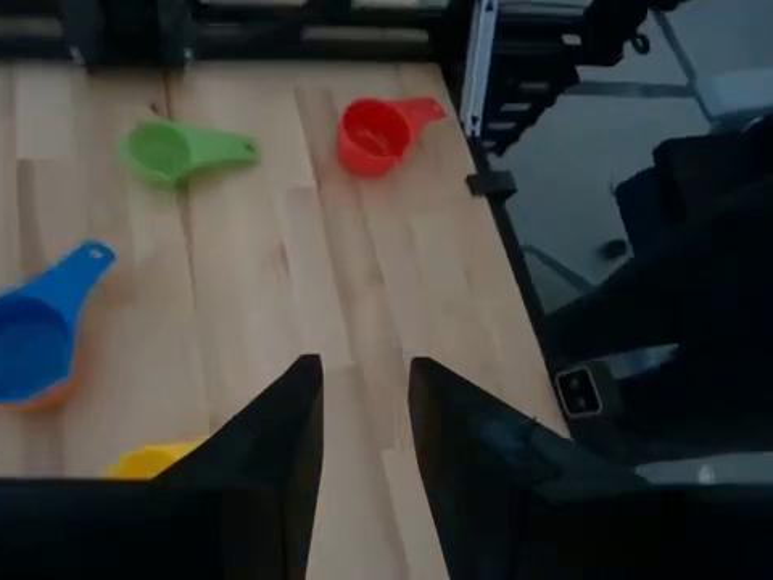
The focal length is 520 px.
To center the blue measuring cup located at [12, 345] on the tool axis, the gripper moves 25.2 centimeters left and 11.5 centimeters down.
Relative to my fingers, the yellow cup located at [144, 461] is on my left.
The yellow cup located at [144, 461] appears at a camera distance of 38.5 centimeters.
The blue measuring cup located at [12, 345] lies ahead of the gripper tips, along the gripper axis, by 25.9 centimeters.
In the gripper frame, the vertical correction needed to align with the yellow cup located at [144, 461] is 19.2 centimeters down.
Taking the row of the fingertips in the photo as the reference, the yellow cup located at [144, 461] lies below it.
